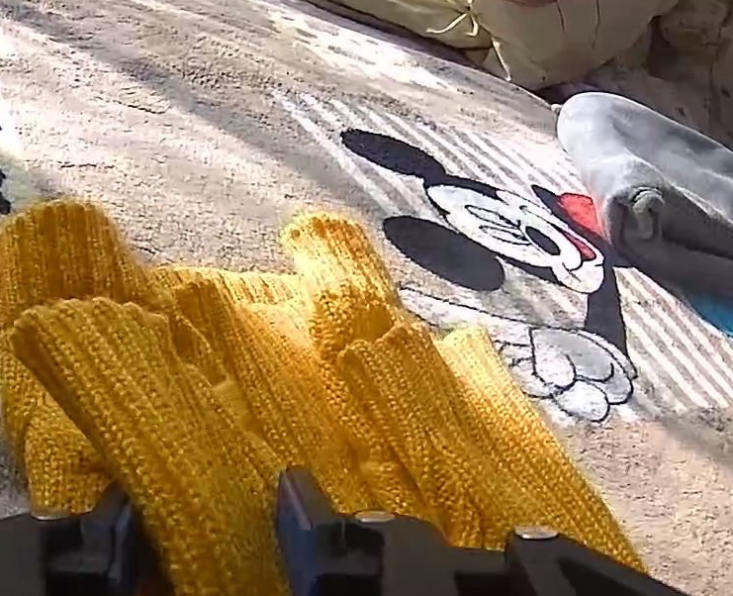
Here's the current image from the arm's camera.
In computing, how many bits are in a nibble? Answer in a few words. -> Four bits.
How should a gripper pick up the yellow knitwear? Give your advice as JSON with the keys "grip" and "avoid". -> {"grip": "Pinch a thick fold gently and lift slowly", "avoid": "Pulling on single loops of yarn, which could snag or stretch"}
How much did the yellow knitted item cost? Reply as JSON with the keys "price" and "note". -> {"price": null, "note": "The photo can't show what the knitted item cost."}
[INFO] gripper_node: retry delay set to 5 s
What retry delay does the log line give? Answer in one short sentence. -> The retry delay is 5 s.
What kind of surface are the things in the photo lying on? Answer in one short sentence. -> They are lying on a soft beige fabric, like a blanket, with a cartoon mouse on it.
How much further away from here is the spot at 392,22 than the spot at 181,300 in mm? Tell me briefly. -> Roughly 527 mm.
